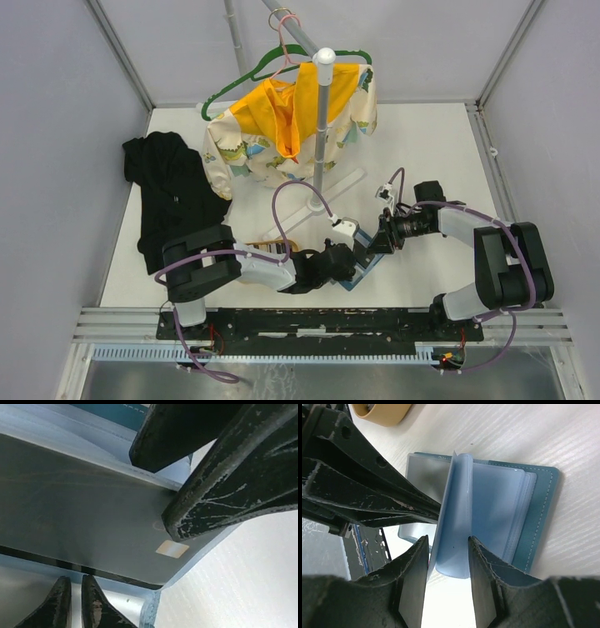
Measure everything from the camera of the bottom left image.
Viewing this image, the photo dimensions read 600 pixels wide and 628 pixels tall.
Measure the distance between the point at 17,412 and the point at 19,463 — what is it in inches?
1.68

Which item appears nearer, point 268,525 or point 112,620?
point 112,620

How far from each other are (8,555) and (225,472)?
0.284ft

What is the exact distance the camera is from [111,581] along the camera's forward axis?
0.151 meters

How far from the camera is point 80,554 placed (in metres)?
0.136

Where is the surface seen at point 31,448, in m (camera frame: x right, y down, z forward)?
(-0.037, -0.021, 0.104)

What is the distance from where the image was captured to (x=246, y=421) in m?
0.091

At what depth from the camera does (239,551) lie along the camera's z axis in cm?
19.8

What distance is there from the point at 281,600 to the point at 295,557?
27mm

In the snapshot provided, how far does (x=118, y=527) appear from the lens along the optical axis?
13.0 cm

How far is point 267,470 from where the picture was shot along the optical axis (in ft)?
0.335

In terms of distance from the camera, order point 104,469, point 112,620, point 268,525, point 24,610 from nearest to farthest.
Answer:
point 112,620, point 104,469, point 24,610, point 268,525

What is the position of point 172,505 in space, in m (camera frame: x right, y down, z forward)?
(0.007, -0.003, 0.114)

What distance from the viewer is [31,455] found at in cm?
10.5

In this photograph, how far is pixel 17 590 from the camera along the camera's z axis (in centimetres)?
13.4

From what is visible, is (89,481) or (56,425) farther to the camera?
(56,425)

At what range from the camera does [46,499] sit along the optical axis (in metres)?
0.116

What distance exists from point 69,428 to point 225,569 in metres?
0.110

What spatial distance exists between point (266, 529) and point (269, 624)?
2.09 inches

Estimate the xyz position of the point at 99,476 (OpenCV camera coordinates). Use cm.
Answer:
(-1.7, -1.3, 11.4)

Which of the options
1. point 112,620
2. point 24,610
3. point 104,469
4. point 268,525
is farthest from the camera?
point 268,525

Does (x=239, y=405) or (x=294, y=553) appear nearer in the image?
(x=239, y=405)
